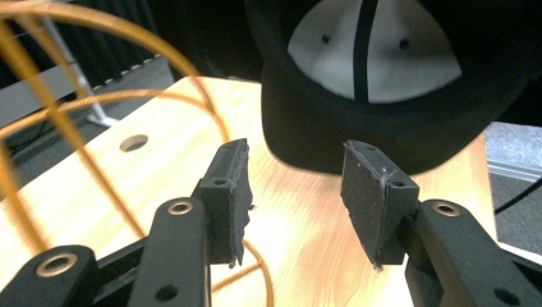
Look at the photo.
What depth would a depth sensor at the camera report for the spot at pixel (125, 50) in metres?
2.24
Say whether the spot at pixel (168, 143) is located less than 0.2 m from the camera that shot this. (yes/no)
no
The spot at pixel (47, 85) — depth in metres?
1.46
Tell me how far it is between the spot at pixel (131, 81) and the spot at pixel (216, 74). Report lengths in metres.
0.98
